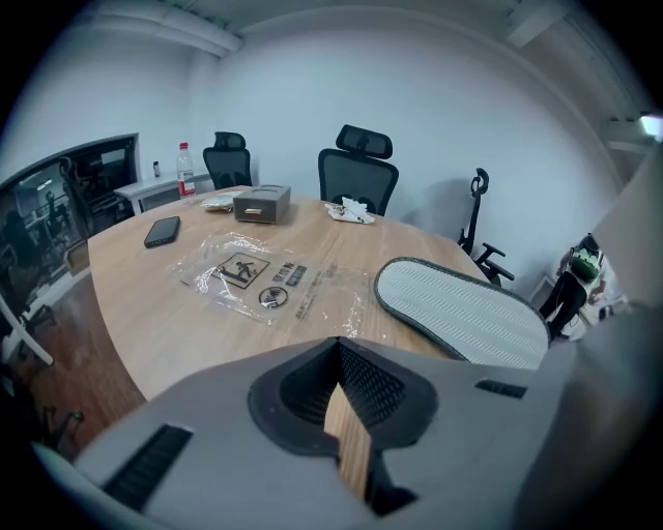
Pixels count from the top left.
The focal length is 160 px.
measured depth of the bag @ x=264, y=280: 9.0 in
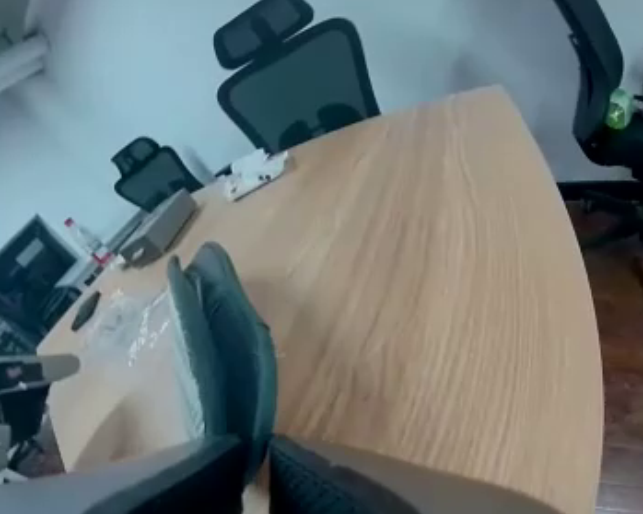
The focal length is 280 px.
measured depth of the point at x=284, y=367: 7.7 in
